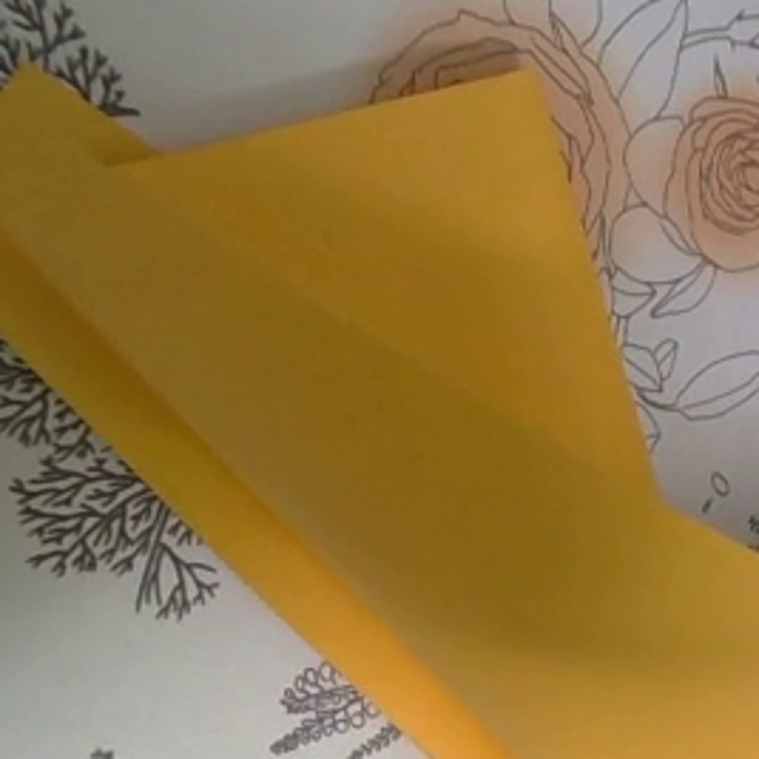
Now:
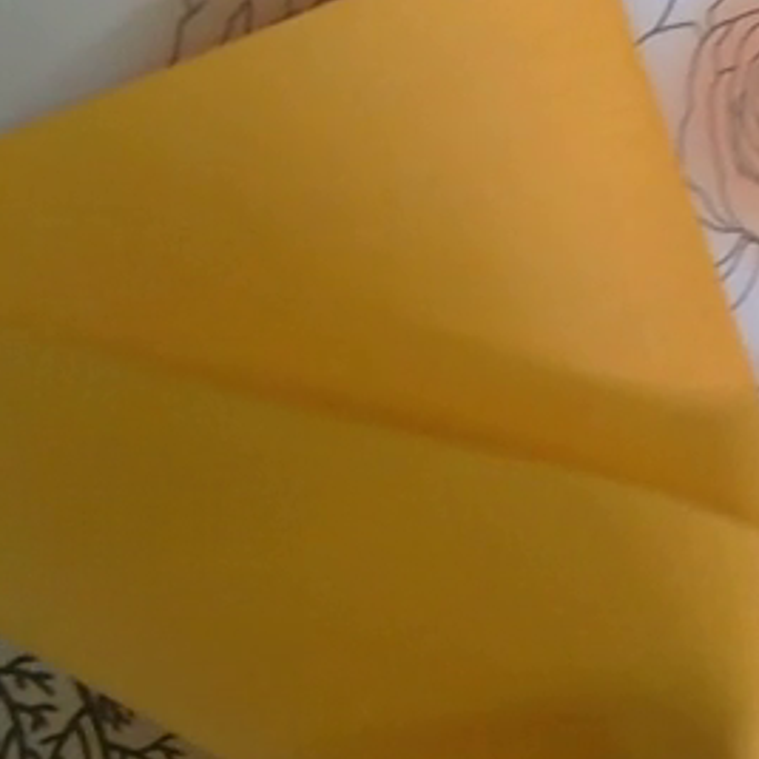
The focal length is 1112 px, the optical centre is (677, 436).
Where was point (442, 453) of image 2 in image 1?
[499, 363]
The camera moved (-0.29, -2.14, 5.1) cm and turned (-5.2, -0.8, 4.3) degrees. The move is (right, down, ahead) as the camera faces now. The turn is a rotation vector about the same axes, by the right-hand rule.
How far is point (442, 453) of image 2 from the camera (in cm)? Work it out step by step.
Match in image 1: (499, 363)
Lens distortion: small
Without the rotation = (499, 363) rotated by (5.2, 0.8, -4.3) degrees = (504, 274)
Parallax in y = 274 - 453 = -179 px
Pixels from centre = 274 - 436 = -162 px
Depth = (focal length * move down - pixels from centre * move ahead) / parallax = (1112 * (-2.14) - (-162) * 5.1) / (-179) = (-2379.68 - (-826.2)) / (-179) = -1553.48 / (-179) = 8.7 cm
